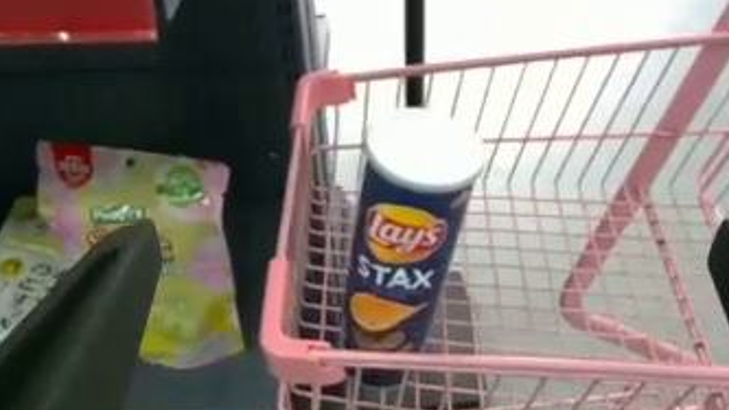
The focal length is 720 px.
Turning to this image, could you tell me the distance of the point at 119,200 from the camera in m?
0.592

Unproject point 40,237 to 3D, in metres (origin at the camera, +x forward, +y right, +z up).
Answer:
(0.765, -0.344, -0.037)

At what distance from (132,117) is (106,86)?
4.0 cm

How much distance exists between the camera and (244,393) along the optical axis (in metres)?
0.637

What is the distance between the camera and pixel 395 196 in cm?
40.3

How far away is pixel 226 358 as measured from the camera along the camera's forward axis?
26.15 inches

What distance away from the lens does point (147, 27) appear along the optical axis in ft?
1.157

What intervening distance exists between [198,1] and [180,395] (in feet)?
1.192

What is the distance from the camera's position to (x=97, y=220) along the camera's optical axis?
0.600 metres

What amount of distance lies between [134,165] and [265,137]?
0.685 ft

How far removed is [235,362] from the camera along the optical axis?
66.0cm

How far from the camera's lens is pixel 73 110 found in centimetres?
76.4

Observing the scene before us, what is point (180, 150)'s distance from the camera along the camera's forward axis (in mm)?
792

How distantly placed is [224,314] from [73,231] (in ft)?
0.478

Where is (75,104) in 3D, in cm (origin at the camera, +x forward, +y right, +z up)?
(75.8, -29.9, 10.2)

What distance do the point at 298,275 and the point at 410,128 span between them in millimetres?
158

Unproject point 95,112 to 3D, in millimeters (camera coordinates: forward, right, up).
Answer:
(765, -282, 94)

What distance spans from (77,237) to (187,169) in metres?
0.122
